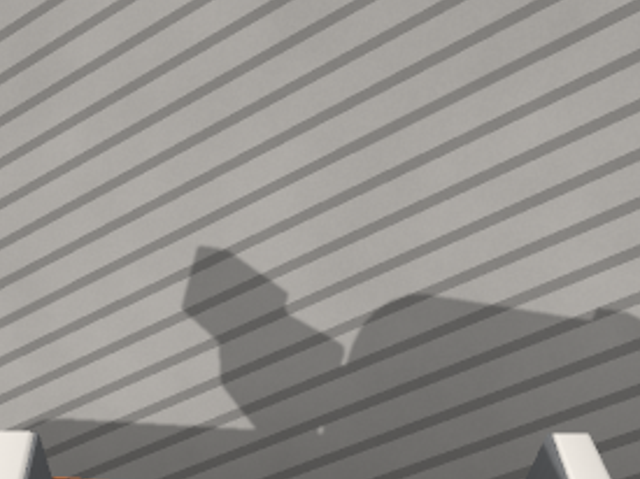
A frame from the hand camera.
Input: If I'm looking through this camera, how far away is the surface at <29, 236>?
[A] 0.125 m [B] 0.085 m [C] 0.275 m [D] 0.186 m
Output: D
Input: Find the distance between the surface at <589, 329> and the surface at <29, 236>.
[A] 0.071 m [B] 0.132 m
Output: B
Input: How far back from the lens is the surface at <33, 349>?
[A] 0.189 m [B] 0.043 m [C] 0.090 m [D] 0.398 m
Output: A
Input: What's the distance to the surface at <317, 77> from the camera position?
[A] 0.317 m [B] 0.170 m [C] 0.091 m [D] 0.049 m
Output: B
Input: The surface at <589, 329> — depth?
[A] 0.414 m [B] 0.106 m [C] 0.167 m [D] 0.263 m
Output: C
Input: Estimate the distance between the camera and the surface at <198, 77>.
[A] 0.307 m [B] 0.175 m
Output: B
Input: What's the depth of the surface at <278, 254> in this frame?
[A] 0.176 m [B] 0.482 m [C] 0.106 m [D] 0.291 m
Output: A
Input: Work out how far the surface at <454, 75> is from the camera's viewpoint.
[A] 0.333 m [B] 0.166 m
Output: B
